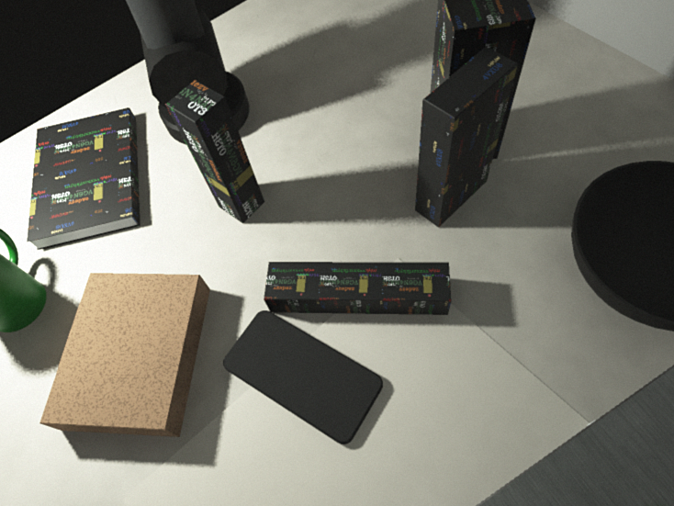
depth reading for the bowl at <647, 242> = 56.4 centimetres
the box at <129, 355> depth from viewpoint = 51.9 centimetres
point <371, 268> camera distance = 54.3 centimetres
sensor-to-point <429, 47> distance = 76.0 centimetres
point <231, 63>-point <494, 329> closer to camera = point <494, 329>
